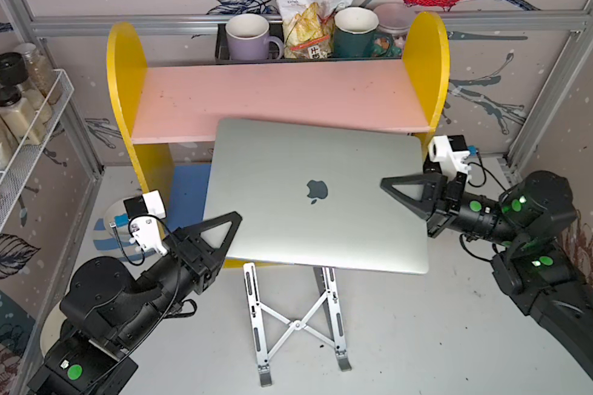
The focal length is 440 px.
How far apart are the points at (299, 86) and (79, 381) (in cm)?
57.1
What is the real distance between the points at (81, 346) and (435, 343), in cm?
68.8
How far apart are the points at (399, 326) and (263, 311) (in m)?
0.29
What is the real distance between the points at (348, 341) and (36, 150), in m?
0.71
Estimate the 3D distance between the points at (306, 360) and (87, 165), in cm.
81.0
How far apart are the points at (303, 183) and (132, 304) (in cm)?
27.9
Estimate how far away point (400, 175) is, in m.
0.63
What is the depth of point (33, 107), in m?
0.82
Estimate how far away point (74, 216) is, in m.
1.18
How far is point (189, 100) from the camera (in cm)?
77.3
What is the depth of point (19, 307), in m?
0.93
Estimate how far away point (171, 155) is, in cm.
100.5
